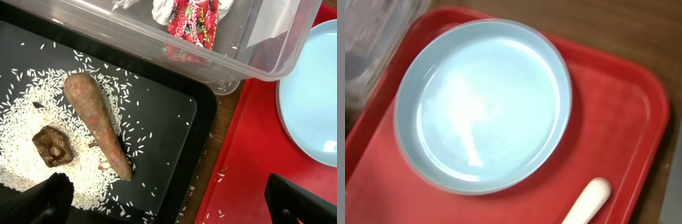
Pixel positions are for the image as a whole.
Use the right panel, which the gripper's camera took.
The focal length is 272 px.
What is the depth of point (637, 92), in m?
0.27
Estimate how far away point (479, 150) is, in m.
0.28
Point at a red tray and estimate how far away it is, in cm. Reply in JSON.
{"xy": [373, 217], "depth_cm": 28.4}
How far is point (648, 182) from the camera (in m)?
0.26
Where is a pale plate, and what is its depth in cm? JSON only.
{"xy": [482, 105], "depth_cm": 29.0}
